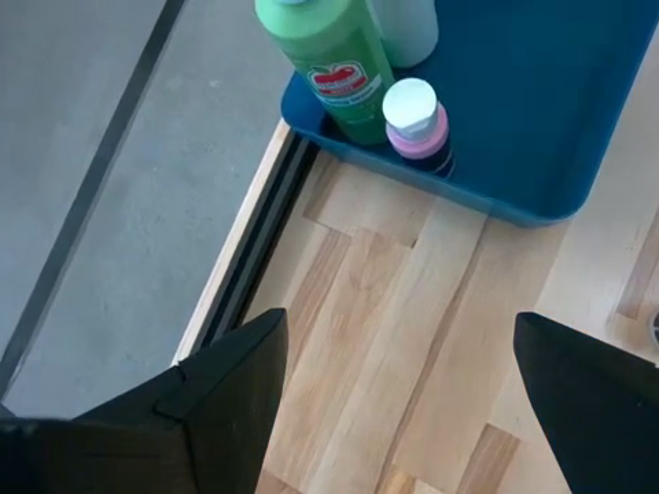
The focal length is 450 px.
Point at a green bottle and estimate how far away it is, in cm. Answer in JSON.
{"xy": [323, 32], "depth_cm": 19.8}
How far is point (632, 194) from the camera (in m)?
0.28
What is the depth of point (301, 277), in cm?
32.7
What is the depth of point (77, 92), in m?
1.52
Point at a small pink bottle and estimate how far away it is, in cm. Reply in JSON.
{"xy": [418, 128], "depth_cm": 22.0}
